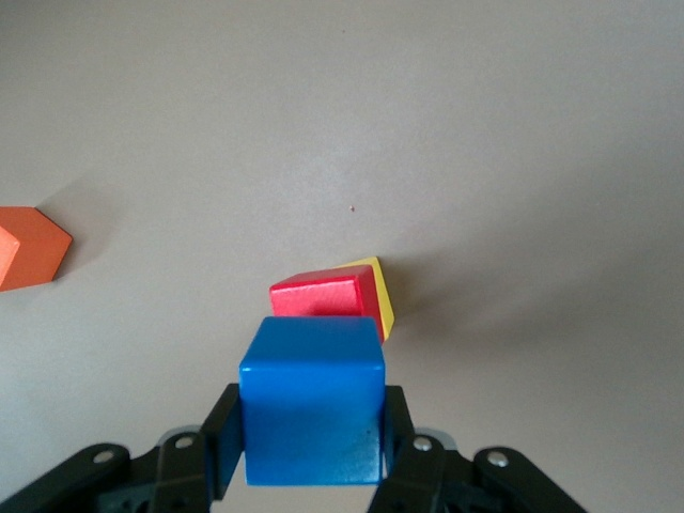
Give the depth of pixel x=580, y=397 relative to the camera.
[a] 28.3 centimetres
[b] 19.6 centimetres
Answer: [a] 28.3 centimetres
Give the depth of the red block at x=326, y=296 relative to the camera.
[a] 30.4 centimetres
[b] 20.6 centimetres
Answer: [b] 20.6 centimetres
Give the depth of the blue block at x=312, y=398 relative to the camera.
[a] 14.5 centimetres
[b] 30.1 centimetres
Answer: [a] 14.5 centimetres
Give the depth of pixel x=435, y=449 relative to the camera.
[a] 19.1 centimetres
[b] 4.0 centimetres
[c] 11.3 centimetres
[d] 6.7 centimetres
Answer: [c] 11.3 centimetres
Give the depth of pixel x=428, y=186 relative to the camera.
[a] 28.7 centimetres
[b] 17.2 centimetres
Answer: [a] 28.7 centimetres
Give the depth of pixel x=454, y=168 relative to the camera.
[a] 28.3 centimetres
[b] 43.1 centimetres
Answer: [a] 28.3 centimetres
